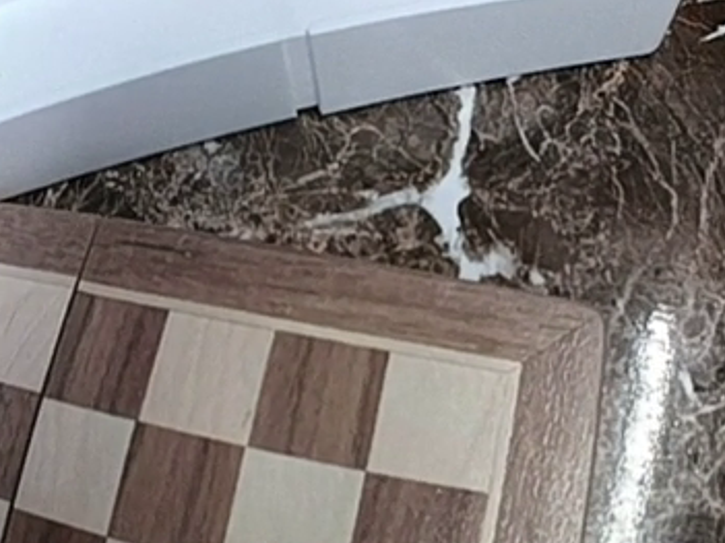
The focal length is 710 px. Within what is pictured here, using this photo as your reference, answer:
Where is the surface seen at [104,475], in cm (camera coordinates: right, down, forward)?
(-6.5, 5.1, 16.5)

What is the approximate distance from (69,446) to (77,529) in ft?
0.07

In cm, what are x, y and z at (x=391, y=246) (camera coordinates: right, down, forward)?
(0.9, -0.7, 21.5)

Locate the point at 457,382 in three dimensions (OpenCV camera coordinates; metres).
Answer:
(0.023, 0.027, 0.172)

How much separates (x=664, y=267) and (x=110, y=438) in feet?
0.56

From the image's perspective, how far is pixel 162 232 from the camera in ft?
0.63

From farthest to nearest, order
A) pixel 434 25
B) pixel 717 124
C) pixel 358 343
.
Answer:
1. pixel 717 124
2. pixel 434 25
3. pixel 358 343

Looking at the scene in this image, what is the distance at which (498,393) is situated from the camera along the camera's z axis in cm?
17.1

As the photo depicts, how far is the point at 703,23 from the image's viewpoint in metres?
0.25

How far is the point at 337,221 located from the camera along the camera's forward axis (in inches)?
8.65

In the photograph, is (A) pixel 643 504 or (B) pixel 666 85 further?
(B) pixel 666 85

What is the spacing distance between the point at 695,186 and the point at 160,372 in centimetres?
17.8

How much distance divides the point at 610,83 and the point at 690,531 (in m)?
0.15

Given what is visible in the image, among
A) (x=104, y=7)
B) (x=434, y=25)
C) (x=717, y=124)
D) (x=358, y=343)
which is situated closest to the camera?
(x=358, y=343)

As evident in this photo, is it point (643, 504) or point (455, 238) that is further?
point (455, 238)

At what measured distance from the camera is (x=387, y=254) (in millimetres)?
214

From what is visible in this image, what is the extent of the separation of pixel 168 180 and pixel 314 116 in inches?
2.10

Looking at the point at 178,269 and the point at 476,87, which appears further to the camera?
the point at 476,87

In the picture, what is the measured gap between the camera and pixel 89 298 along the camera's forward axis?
0.606 feet

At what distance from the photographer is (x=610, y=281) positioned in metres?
0.21

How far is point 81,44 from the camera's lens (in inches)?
9.91

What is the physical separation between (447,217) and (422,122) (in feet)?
0.12

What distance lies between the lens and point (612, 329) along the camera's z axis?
20.2 cm
